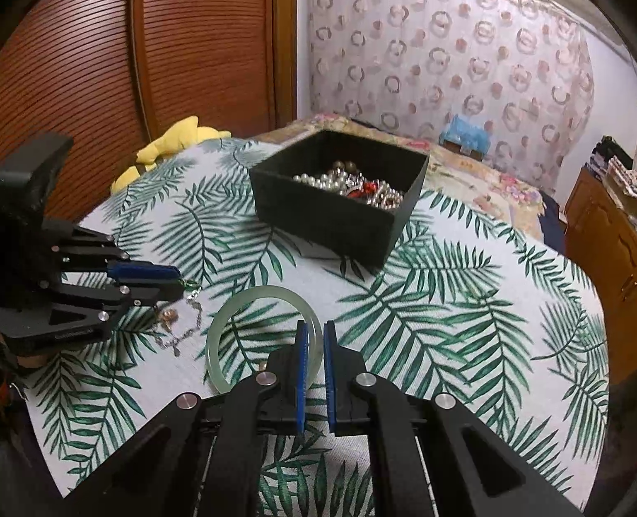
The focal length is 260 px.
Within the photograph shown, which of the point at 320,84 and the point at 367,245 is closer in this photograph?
the point at 367,245

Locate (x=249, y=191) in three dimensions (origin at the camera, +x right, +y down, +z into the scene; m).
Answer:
(-0.080, -0.079, 0.285)

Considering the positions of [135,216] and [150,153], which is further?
[150,153]

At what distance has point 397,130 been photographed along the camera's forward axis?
1839 millimetres

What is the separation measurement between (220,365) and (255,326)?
0.036m

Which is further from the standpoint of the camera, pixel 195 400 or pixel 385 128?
pixel 385 128

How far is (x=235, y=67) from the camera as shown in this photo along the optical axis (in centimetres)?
88.8

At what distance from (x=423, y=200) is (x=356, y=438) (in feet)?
0.829

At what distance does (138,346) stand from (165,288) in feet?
0.167

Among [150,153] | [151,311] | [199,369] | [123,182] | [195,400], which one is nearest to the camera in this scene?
[195,400]

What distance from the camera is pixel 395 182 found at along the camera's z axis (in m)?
0.265

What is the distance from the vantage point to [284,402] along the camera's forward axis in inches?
2.79

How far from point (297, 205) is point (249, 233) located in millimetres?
61

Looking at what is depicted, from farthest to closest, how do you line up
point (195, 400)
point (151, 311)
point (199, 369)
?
point (151, 311) → point (199, 369) → point (195, 400)

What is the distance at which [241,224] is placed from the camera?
242 mm

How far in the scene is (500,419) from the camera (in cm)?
11.0

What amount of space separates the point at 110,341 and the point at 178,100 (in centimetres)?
100.0

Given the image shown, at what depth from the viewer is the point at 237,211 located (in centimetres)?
25.7

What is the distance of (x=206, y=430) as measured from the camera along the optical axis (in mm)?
60

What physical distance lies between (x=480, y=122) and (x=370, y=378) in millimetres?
2083

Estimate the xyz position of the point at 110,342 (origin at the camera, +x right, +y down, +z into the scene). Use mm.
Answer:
(-168, 66, 146)

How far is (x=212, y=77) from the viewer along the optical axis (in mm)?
824

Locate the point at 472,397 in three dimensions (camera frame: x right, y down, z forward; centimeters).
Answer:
(10.0, 8.9, 12.5)
